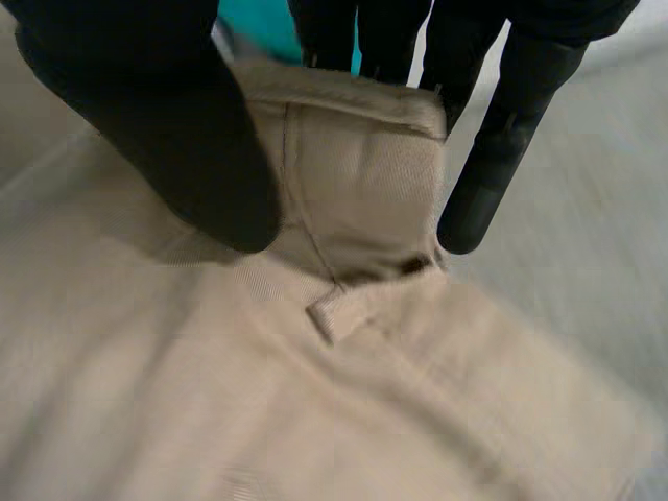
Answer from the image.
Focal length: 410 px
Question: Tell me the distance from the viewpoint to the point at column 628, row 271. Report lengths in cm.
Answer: About 60.2 cm.

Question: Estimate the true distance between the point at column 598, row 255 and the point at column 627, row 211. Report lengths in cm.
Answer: About 9.0 cm.

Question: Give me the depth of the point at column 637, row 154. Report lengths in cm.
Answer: About 68.2 cm.

